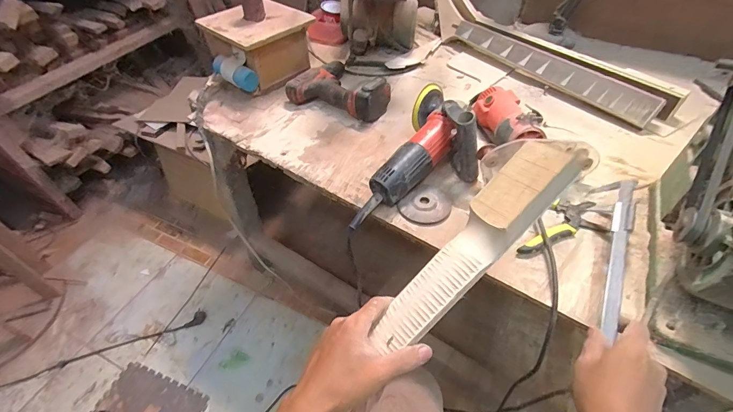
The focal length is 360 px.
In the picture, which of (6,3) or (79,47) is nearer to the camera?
(6,3)

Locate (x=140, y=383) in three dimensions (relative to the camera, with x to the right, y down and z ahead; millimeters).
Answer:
(-673, 531, 1068)

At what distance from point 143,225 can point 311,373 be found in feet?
4.704

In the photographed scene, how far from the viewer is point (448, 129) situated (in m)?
0.609

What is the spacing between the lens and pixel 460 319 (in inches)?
46.15

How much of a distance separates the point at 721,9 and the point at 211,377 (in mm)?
1643

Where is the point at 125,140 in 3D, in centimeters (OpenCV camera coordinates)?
(-104.3, -28.5, 155.0)

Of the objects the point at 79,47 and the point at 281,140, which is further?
the point at 79,47

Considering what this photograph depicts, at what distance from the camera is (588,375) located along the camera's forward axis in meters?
0.355

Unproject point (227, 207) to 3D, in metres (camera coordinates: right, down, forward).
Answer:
(-0.408, 0.004, 1.050)

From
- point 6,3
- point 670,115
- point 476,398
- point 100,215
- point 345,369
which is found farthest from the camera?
point 100,215

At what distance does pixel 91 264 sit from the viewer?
1.333m

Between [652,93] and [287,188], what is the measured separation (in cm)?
120.9

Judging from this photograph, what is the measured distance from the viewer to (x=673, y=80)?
833mm

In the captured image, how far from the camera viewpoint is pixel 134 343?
115.1cm

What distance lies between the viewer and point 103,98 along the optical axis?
60.05 inches

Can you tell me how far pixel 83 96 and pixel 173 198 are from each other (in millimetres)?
514

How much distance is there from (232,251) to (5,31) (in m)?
1.010

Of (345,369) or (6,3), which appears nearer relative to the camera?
(345,369)

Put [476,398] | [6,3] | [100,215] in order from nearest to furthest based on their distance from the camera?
[476,398]
[6,3]
[100,215]

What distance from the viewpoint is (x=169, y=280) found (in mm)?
1312

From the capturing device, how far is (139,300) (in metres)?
1.259

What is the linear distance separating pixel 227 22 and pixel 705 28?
1.133 metres
